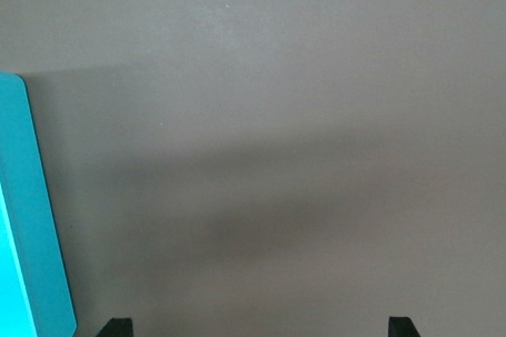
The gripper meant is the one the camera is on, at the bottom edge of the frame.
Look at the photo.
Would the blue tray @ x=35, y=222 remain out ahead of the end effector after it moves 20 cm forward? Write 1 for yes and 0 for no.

1

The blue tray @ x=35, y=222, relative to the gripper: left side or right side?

left

